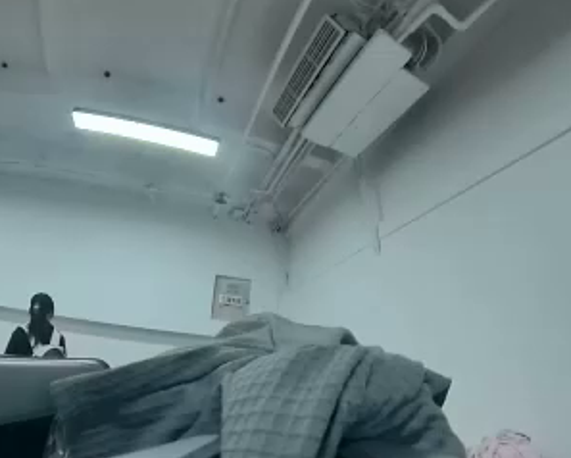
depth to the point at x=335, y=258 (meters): 2.82
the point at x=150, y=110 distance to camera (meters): 2.76
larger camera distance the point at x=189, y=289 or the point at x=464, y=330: point at x=189, y=289
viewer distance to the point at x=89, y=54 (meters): 2.16
